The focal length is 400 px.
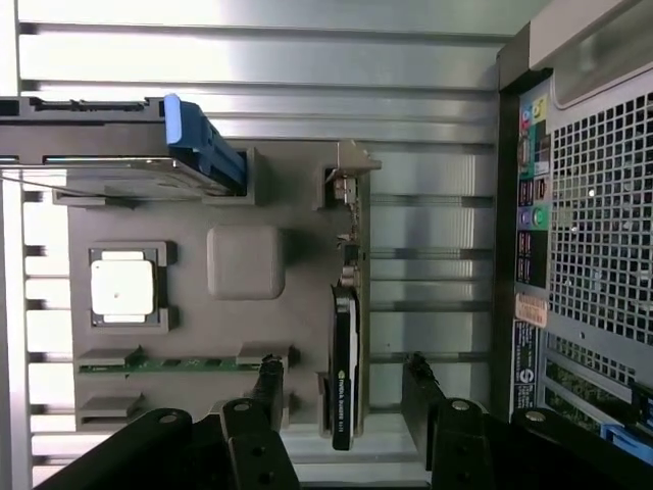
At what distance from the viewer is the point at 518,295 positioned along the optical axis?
0.28 meters

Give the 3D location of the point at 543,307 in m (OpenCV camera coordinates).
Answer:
(0.138, 0.037, 0.254)

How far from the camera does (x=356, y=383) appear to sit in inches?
8.83

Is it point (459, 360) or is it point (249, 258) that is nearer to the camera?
point (249, 258)

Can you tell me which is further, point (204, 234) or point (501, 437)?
point (204, 234)

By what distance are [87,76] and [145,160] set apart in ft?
0.68

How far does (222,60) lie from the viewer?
0.29 meters

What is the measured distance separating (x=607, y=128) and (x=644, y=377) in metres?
0.12

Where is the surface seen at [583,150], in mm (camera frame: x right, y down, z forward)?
(141, -54, 218)

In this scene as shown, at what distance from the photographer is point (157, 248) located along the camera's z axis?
28.2 cm

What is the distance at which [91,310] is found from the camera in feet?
0.91

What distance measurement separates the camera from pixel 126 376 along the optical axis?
0.887 feet

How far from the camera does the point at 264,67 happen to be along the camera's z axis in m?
0.29

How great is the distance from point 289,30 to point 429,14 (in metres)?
0.10

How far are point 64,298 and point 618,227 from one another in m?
0.36

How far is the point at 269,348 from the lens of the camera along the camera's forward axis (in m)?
0.29

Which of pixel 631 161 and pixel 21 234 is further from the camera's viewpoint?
pixel 21 234

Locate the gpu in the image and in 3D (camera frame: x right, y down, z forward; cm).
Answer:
(346, 348), at (1.1, 5.4, 22.2)

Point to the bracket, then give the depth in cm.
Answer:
(354, 164), 17.3 cm
